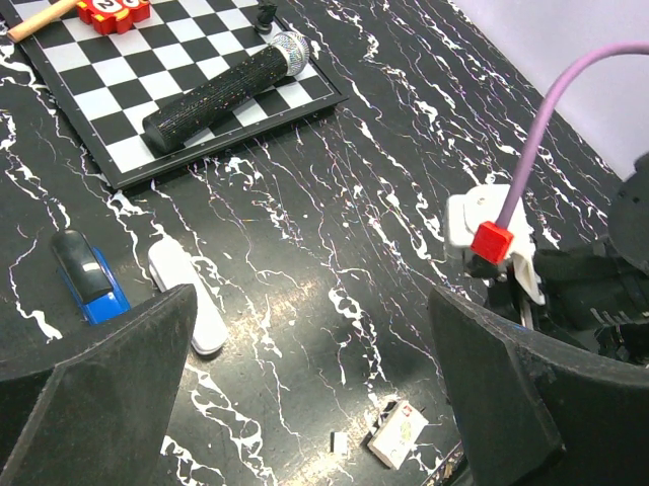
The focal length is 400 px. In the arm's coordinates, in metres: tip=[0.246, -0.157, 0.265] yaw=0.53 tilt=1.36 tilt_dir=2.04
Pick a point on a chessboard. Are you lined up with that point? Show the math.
Chessboard: at (112, 80)
Where the gripper would land if lowered straight down: (232, 385)
Error right in the image ≈ -0.170 m
Error up in the image ≈ 0.308 m
Image right, in the arm's axes = (cos(yaw), sin(yaw)) = (cos(0.53), sin(0.53)) = (0.863, 0.506)
Image up, in the arm's axes = (-sin(yaw), cos(yaw)) = (-0.506, 0.863)
Move = error right × image right + error up × image up = -0.170 × (0.863, 0.506) + 0.308 × (-0.506, 0.863) = (-0.303, 0.180) m
Target = tip + move = (0.246, -0.157) + (-0.303, 0.180) = (-0.057, 0.023) m
Length of the move = √((-0.303)² + 0.180²) = 0.352 m
Lined up (within 0.02 m)? 0.352 ≥ 0.02, so no
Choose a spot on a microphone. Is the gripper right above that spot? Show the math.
Microphone: at (188, 115)
Where the gripper would land if lowered straight down: (232, 385)
Error right in the image ≈ -0.079 m
Error up in the image ≈ 0.250 m
Image right, in the arm's axes = (cos(yaw), sin(yaw)) = (cos(0.53), sin(0.53)) = (0.863, 0.506)
Image up, in the arm's axes = (-sin(yaw), cos(yaw)) = (-0.506, 0.863)
Move = error right × image right + error up × image up = -0.079 × (0.863, 0.506) + 0.250 × (-0.506, 0.863) = (-0.195, 0.176) m
Target = tip + move = (0.246, -0.157) + (-0.195, 0.176) = (0.051, 0.019) m
Length of the move = √((-0.195)² + 0.176²) = 0.263 m
Lined up (within 0.02 m)? 0.263 ≥ 0.02, so no
